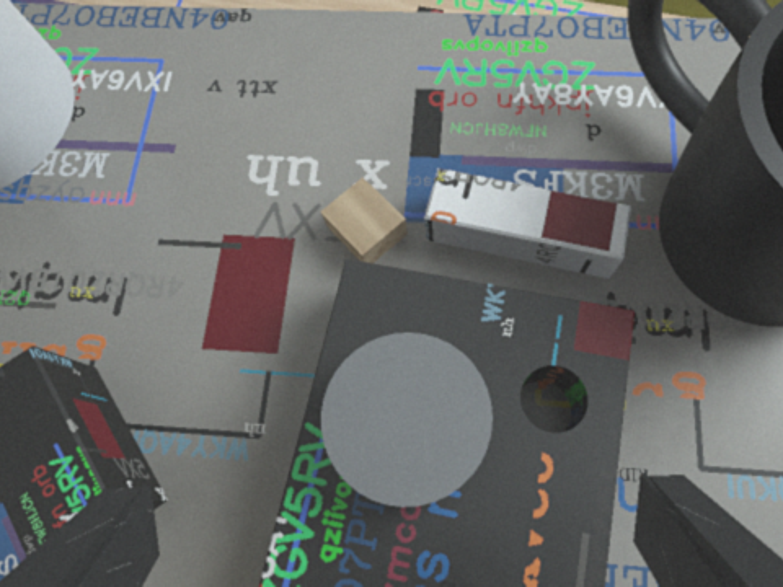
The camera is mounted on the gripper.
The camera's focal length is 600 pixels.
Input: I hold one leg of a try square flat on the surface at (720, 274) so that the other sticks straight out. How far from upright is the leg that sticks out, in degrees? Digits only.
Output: 85
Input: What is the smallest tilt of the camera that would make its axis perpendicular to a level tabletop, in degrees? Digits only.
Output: 19
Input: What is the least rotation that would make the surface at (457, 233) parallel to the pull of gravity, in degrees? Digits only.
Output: 0
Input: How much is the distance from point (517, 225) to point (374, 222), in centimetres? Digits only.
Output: 4.3
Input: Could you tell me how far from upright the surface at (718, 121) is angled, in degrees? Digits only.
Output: 1
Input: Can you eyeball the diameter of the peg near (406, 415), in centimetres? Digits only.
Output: 3.9
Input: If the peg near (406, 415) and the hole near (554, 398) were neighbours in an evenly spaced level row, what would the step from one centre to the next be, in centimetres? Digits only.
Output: 3.7
